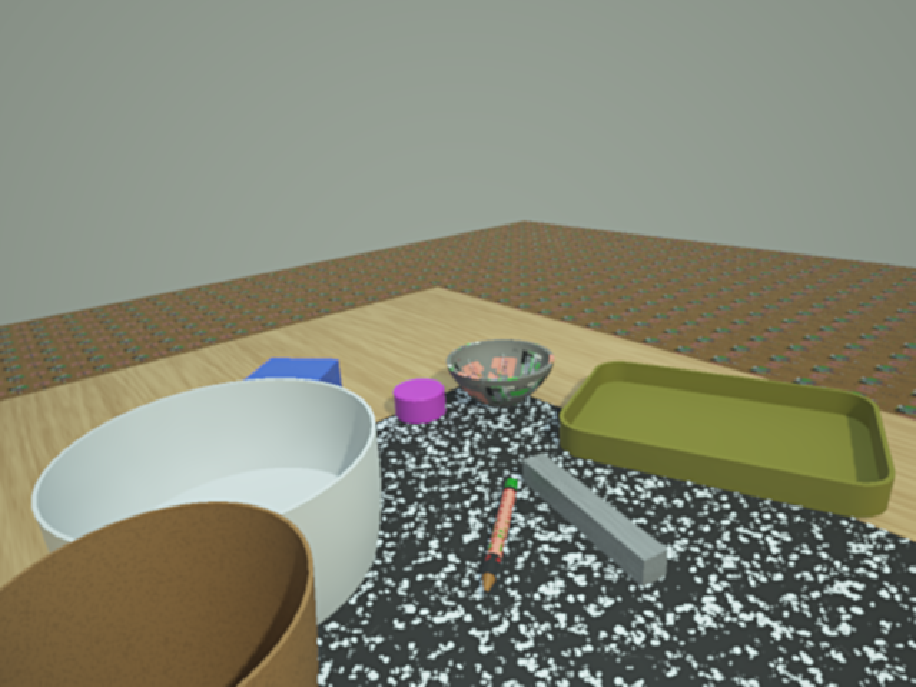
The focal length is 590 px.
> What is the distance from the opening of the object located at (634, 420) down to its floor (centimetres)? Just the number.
1.8
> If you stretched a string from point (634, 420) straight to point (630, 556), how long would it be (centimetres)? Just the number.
16.1
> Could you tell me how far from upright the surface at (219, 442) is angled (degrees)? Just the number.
4
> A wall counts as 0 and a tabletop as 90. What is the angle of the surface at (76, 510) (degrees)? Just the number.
3
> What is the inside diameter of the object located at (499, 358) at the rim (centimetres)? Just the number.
8.1
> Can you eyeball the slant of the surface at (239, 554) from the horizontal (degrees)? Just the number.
84
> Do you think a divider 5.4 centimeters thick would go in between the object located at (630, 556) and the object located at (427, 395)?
Yes
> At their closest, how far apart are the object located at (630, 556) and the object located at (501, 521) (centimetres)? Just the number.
0.7
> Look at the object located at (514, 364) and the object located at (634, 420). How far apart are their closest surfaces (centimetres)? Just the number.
2.6
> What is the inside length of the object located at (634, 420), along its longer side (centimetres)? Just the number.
18.9
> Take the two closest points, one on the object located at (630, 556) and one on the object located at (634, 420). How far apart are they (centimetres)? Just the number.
3.1
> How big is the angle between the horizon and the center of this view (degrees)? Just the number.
21
